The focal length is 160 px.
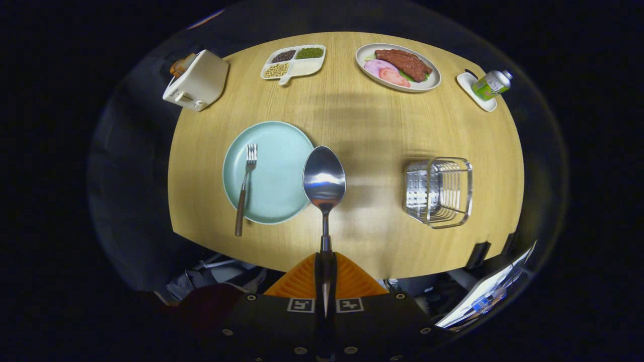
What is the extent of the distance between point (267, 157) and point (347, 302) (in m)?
0.29

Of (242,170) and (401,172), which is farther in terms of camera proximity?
(242,170)

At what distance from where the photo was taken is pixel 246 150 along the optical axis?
299 mm

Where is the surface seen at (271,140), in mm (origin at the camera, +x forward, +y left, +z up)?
(292, 105, 103)

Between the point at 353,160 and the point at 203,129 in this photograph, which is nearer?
the point at 353,160

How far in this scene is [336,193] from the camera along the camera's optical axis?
0.471ft

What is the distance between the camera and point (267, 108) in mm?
303

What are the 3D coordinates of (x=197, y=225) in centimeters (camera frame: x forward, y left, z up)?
(34.7, 35.9, -12.2)

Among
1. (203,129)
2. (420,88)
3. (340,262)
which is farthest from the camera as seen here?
(203,129)

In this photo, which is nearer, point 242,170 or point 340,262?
point 340,262

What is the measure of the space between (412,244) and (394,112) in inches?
11.38

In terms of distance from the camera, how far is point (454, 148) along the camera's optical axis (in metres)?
0.24

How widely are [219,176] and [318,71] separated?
1.170 feet

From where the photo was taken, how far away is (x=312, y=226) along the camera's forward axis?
0.29 m

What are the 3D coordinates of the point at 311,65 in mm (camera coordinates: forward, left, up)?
(274, 34, 319)

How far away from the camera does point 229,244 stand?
13.03 inches

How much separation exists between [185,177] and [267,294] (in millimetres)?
470

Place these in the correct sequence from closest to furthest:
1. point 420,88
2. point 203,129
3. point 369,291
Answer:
1. point 369,291
2. point 420,88
3. point 203,129

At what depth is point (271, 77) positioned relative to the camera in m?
0.28

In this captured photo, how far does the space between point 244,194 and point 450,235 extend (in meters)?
0.41

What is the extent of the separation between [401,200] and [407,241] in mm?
92

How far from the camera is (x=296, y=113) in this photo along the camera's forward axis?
0.29 m

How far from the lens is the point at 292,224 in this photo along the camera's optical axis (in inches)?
11.78
